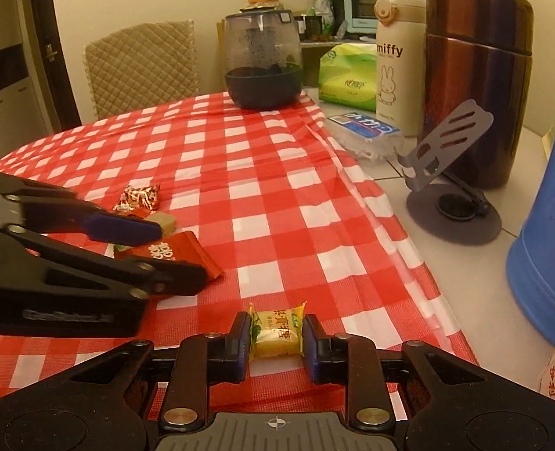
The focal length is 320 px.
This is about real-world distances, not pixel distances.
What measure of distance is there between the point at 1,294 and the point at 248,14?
48.7cm

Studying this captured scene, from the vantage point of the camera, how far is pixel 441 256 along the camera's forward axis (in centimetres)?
21.6

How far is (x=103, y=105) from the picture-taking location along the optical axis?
107.1 cm

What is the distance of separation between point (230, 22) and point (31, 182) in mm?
409

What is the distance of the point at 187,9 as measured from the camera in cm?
111.0

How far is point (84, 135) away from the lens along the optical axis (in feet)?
1.787

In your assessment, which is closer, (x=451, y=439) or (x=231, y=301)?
(x=451, y=439)

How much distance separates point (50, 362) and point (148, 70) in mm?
1153

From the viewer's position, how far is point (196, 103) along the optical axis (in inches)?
22.61

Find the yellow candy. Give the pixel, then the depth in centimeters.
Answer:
[277,334], 13.1 centimeters

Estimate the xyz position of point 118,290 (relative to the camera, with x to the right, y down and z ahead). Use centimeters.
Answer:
(-6.0, 2.4, 11.2)

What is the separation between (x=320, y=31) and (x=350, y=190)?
3.282 ft

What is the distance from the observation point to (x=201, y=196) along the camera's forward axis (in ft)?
0.977

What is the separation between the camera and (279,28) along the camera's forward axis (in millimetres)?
427

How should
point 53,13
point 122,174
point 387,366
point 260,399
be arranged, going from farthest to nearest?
1. point 53,13
2. point 122,174
3. point 260,399
4. point 387,366

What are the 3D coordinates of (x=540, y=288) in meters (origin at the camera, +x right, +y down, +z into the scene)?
(0.164, 0.037, 0.153)

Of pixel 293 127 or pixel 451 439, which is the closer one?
pixel 451 439

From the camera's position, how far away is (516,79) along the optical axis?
0.216 metres
